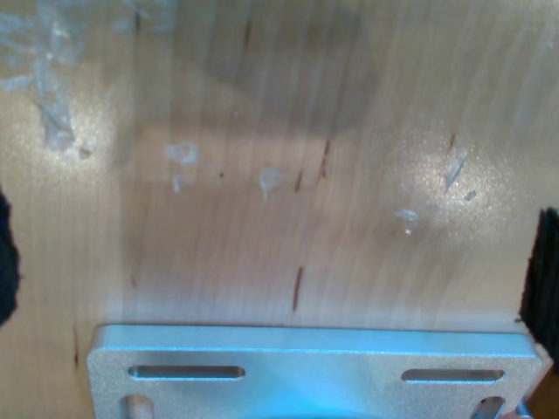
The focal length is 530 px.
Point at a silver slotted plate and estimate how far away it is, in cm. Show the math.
Position in the image: (307, 371)
Endpoints: (88, 371), (539, 371)
Size in the image = 539 − 88 = 451 px
Physical size ≈ 12.0 cm
Distance = focal length × physical size / size in the image = 530 × 12.0 / 451 = 14.1 cm
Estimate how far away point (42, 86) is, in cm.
9.2
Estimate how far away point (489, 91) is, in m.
0.098
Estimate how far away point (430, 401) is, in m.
0.153
